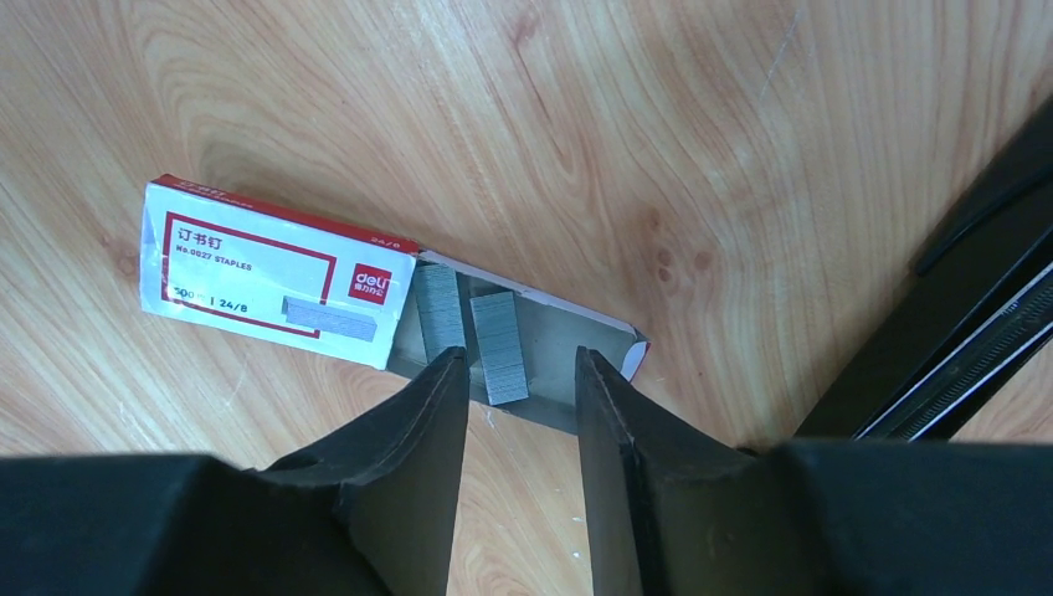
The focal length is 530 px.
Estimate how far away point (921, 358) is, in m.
0.13
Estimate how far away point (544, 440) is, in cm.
18.1
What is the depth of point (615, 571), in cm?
8.1
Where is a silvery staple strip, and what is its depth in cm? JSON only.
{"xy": [492, 307], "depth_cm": 15.5}
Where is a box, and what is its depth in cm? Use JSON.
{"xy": [257, 270], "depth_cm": 13.8}
